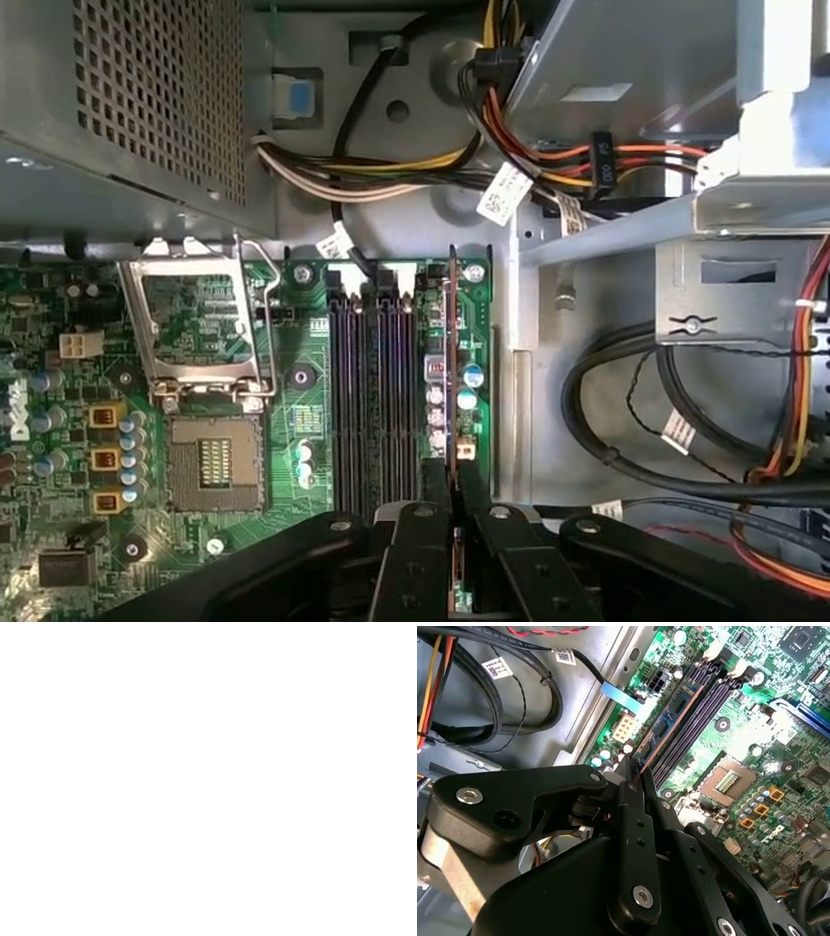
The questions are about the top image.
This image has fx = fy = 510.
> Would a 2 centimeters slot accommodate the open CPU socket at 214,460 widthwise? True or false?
False.
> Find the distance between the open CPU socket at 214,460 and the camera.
21.9 centimeters.
